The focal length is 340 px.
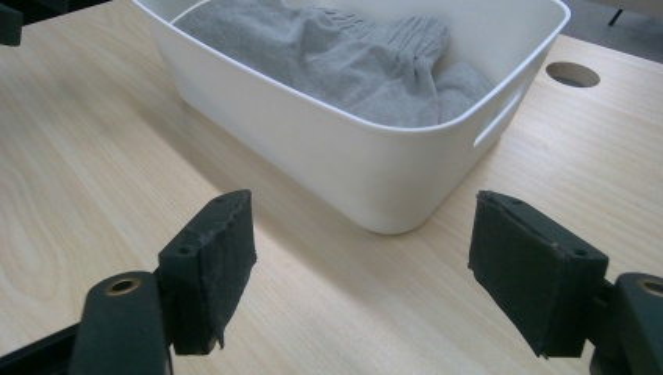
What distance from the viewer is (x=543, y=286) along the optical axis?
0.071m

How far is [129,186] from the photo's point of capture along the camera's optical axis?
0.822 ft

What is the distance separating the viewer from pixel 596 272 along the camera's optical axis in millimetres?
65

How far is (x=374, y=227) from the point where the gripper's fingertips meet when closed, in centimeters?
10.0

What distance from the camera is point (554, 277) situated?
6.8 cm

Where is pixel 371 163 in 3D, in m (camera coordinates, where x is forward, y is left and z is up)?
(0.163, -0.020, 0.012)

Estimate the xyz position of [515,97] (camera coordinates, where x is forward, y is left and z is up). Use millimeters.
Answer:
(224, -123, 60)

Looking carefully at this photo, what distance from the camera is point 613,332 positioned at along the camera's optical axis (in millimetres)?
62

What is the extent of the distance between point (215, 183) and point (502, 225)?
0.693 feet

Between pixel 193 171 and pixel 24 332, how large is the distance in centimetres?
13.4

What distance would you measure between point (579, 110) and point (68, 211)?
425 mm

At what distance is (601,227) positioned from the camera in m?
0.225

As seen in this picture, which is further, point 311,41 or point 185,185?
point 311,41

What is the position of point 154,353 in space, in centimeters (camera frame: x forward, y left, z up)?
(4.8, 2.5, -2.4)

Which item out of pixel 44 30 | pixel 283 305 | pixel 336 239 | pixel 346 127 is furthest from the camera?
pixel 44 30

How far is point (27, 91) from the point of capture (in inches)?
13.12

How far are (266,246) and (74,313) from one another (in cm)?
11.3

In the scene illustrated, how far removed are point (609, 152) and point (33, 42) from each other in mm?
601

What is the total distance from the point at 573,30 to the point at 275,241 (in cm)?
226.1

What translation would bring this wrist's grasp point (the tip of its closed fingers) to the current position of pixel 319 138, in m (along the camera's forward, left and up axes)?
(0.063, 0.014, 0.034)

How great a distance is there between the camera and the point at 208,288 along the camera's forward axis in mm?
69

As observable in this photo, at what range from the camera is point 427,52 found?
0.269 metres

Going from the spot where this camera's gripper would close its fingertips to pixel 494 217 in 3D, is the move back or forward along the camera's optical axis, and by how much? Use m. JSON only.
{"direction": "back", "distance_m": 0.025}

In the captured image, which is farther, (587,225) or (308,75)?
(308,75)

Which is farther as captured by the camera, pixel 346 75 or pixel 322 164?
pixel 346 75

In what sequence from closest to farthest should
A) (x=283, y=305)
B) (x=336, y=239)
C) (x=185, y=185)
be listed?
(x=283, y=305) → (x=336, y=239) → (x=185, y=185)

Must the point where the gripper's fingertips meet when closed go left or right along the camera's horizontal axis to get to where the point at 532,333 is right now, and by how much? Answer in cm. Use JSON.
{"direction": "right", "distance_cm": 3.6}
